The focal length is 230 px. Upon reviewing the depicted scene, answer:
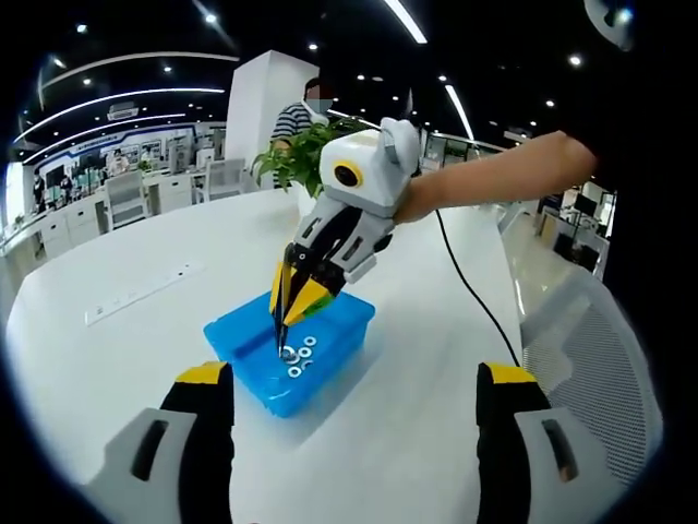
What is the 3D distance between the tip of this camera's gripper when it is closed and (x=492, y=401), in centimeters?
7.1

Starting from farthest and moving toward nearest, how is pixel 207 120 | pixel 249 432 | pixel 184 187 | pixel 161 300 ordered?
pixel 207 120 → pixel 184 187 → pixel 161 300 → pixel 249 432

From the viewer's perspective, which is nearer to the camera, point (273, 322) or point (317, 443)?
point (317, 443)

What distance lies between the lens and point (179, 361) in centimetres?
20.1

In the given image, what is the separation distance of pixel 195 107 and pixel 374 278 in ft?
20.181

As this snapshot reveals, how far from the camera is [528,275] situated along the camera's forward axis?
2.539 metres

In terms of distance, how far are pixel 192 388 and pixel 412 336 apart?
0.951ft

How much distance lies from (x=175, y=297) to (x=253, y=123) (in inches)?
126.95

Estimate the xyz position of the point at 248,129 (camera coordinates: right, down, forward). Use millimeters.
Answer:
(-1520, -1916, 2654)

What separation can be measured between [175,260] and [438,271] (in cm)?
60.7

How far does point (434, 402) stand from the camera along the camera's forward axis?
21.0 centimetres

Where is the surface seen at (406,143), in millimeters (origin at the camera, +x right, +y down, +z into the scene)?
(42, -95, 163)

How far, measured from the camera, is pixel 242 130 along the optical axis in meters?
2.710

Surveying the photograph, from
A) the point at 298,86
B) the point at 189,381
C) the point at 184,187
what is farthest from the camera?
the point at 298,86

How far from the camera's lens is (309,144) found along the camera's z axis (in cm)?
59.5

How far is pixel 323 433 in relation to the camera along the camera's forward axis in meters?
0.170

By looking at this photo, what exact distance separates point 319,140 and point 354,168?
515mm

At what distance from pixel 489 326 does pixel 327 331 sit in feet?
0.882

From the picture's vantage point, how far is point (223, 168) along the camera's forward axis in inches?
82.24

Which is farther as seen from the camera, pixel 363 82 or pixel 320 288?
pixel 363 82

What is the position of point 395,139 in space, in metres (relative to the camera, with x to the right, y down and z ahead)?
(0.034, -0.101, 0.167)

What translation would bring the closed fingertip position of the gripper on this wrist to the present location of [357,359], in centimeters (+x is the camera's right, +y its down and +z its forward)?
(0.0, 5.9, 14.7)

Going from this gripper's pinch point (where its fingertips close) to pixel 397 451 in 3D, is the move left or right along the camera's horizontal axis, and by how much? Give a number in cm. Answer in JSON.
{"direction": "right", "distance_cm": 3.7}

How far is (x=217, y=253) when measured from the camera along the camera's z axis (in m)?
0.457

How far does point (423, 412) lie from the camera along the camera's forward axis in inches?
7.84

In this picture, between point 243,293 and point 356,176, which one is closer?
point 356,176

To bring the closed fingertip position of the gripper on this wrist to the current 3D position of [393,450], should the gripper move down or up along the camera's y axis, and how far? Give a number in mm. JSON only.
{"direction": "down", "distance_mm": 114}
